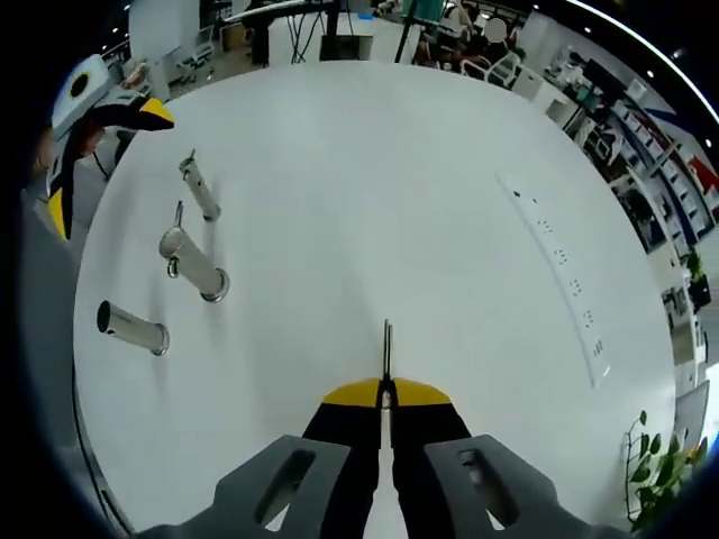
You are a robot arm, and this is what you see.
Input: What is the direct line distance between the surface at (x=471, y=87) and the surface at (x=560, y=343)? Answer in inches.
Output: 24.4 inches.
Input: Quick one: depth of the surface at (x=208, y=370)? Answer in inches.
Output: 4.9 inches.
Input: Tell which is farther away: the surface at (x=471, y=87) or the surface at (x=219, y=319).
Output: The surface at (x=471, y=87).
Input: I'd like to know which is nearer the camera: the surface at (x=560, y=343) or the surface at (x=501, y=183).
Output: The surface at (x=560, y=343).
